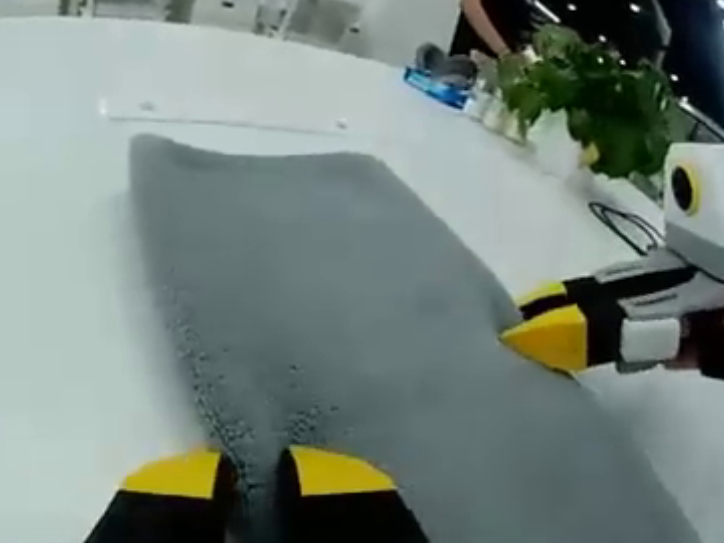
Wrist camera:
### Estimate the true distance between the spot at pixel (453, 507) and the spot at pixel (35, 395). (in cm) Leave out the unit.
14.1

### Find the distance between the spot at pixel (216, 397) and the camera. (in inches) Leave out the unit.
4.7

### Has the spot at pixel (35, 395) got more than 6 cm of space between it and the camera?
yes

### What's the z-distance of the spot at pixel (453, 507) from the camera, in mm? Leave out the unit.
121

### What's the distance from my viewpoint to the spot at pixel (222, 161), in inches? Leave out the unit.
8.6

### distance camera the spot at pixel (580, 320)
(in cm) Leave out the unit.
19.2

